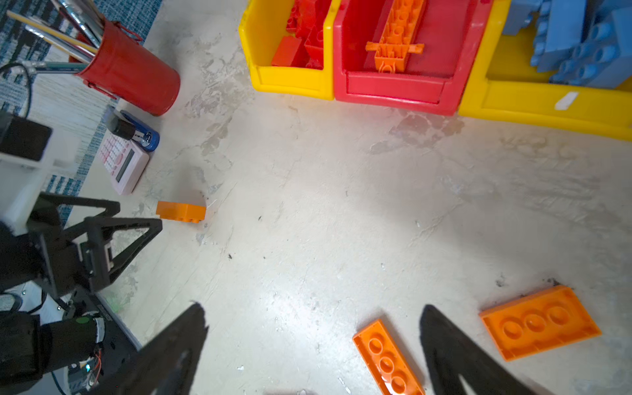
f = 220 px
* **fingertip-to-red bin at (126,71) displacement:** 0.291 m left / 0.095 m up / 0.321 m forward
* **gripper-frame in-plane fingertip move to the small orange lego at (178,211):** 0.189 m left / 0.070 m down
